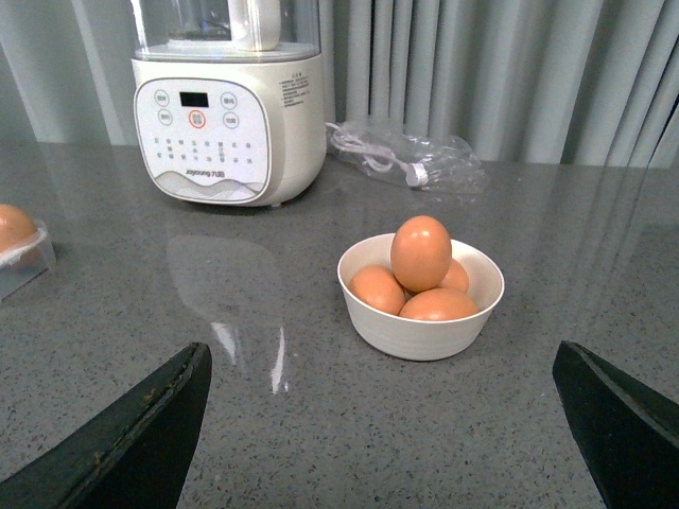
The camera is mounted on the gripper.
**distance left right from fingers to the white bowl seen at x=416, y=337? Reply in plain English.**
It's 4.0 centimetres to the right.

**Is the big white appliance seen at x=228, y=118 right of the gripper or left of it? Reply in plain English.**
Easy: left.

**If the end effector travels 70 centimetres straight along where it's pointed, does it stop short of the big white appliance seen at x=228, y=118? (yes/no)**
No

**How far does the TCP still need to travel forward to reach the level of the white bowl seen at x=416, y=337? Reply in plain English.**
13.3 centimetres more.

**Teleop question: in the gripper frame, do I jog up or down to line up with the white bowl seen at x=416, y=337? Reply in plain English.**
The gripper should go down.

